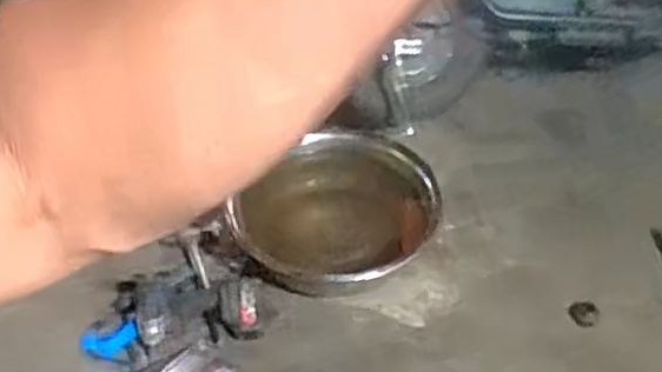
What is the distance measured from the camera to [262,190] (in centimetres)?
188.6

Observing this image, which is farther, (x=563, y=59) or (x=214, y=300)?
(x=563, y=59)

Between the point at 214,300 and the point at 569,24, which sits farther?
the point at 569,24

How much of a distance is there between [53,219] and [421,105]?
5.998 feet

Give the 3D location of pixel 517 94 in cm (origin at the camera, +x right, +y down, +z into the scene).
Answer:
(46.5, -22.5, 208.8)

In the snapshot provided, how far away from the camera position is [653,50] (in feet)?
6.813

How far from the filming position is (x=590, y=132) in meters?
2.079

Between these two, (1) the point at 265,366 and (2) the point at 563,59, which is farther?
(2) the point at 563,59

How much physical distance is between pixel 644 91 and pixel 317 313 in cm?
103.6

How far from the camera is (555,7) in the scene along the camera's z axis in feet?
6.499

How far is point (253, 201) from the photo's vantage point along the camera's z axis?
188.4 cm

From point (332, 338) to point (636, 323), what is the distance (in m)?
0.722

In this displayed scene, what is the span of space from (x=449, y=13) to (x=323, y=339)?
2.678 ft

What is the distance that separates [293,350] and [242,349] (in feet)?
0.345

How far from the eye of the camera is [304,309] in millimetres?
1711

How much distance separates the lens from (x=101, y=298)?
1.774 metres

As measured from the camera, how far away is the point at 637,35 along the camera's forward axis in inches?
79.21

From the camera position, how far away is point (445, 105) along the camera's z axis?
206.7cm

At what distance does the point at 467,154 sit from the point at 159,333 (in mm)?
870

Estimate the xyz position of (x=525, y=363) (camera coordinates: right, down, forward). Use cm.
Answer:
(43.3, 39.3, 181.4)

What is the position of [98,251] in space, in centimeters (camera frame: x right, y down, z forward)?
(-7.9, 2.2, 28.5)
